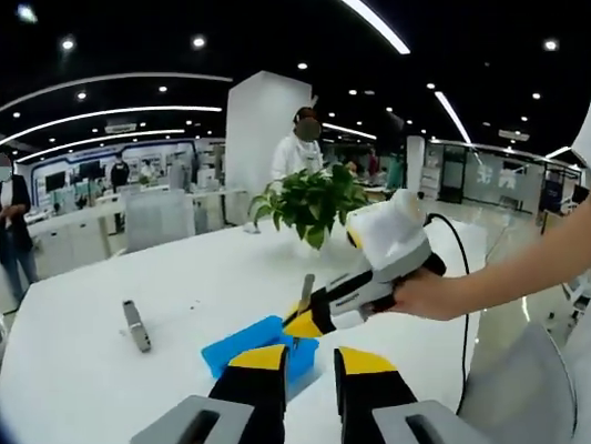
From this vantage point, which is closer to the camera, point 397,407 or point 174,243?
point 397,407

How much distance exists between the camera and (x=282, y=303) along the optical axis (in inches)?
22.09

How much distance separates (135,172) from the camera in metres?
4.196

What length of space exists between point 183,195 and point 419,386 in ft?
5.252

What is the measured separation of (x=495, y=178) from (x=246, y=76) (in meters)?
5.865

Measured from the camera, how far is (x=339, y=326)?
0.220 metres

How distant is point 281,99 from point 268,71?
43.5 centimetres

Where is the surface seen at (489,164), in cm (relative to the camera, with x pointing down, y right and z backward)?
(-150.4, 476.3, -421.2)

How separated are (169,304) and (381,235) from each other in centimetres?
56.7

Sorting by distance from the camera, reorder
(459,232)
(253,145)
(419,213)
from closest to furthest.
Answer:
(419,213) < (459,232) < (253,145)

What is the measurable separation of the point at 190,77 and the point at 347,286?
3.749 m

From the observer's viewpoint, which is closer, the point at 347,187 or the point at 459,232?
the point at 347,187

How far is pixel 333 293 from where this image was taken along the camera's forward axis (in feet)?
0.852

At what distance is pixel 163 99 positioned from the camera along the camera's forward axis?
332.0cm

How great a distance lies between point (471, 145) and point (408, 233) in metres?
6.547

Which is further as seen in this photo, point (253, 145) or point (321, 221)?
point (253, 145)

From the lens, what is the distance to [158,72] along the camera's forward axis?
2387 mm

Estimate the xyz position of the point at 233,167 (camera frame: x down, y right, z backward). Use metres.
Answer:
(-0.812, -0.924, -3.322)

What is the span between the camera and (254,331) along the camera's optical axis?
401 mm

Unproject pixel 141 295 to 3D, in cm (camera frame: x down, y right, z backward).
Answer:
(20.5, -45.2, -54.8)

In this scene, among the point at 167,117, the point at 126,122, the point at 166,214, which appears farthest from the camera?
the point at 167,117

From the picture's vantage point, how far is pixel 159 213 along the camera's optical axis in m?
1.347

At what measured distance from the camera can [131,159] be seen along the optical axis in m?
4.079
